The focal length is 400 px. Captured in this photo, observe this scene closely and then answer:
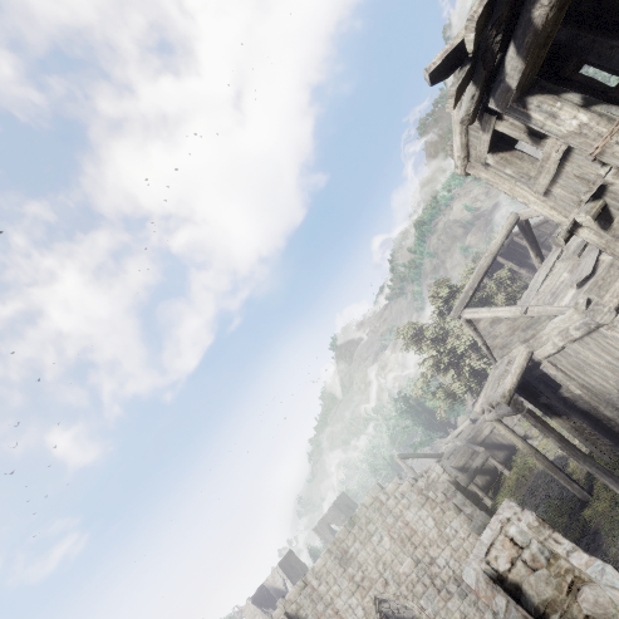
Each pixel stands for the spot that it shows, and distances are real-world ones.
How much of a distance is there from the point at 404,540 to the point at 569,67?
18.3 meters

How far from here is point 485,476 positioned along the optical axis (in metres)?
31.0

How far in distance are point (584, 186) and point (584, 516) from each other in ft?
51.7

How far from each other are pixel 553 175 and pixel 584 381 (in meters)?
10.0

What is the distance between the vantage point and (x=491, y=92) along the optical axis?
7.22 meters

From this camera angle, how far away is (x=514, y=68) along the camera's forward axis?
651 centimetres

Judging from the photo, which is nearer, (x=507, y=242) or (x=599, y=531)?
(x=599, y=531)

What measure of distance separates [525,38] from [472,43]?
1074mm

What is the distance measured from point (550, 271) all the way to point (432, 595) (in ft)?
46.9

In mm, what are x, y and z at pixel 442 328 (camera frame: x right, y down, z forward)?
(9490, 1388, 29764)

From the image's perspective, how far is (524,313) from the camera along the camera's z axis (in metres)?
13.7

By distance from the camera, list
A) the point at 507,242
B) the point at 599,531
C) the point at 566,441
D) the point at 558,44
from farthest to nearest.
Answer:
the point at 507,242 → the point at 599,531 → the point at 566,441 → the point at 558,44

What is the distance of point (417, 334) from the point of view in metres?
31.0

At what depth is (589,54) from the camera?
742 centimetres

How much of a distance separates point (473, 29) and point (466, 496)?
60.0 feet

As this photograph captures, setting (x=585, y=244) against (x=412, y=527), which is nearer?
(x=585, y=244)

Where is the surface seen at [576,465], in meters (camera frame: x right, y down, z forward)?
(13.55, 7.97, 21.52)

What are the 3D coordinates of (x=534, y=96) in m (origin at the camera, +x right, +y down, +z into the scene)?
(3.67, -3.51, 6.95)

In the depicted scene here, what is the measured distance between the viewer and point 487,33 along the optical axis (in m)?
6.20

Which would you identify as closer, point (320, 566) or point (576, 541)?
point (576, 541)

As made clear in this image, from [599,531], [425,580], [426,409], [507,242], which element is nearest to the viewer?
[599,531]

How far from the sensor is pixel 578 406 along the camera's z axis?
1672 centimetres

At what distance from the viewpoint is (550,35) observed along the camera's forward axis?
235 inches
